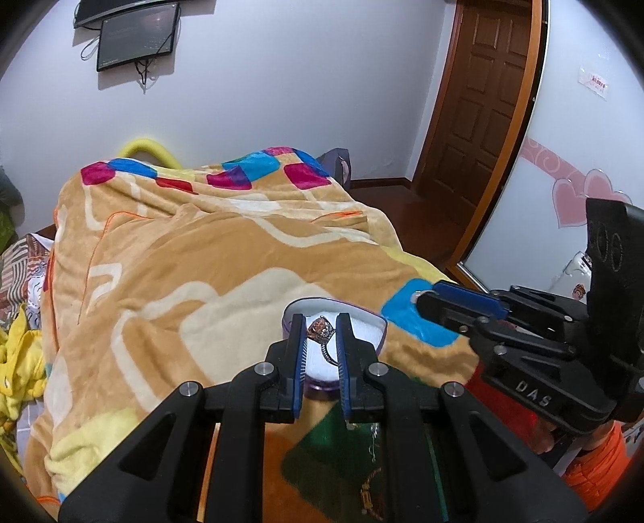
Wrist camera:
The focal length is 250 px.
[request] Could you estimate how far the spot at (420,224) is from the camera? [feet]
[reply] 5.6
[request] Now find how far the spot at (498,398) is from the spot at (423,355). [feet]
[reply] 0.3
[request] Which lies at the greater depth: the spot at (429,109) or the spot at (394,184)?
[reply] spot at (394,184)
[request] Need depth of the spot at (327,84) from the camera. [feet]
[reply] 4.0
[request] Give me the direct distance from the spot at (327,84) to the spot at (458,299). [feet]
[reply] 5.0
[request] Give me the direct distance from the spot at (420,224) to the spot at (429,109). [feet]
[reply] 3.3
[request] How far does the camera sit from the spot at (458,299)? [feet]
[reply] 0.5
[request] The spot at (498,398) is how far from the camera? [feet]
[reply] 0.6
